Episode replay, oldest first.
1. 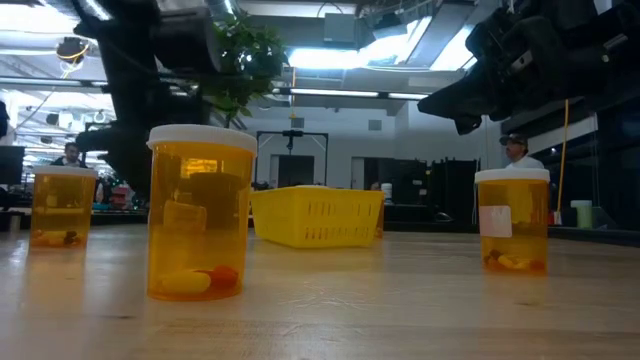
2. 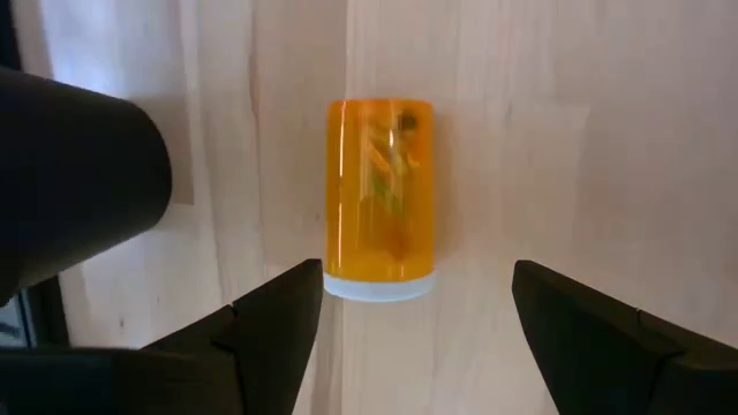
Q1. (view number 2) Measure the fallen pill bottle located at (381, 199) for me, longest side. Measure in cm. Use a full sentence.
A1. The length of the fallen pill bottle located at (381, 199) is about 6.5 centimeters.

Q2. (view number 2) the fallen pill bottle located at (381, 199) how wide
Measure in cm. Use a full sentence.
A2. Measured across, the fallen pill bottle located at (381, 199) comes to 3.7 centimeters.

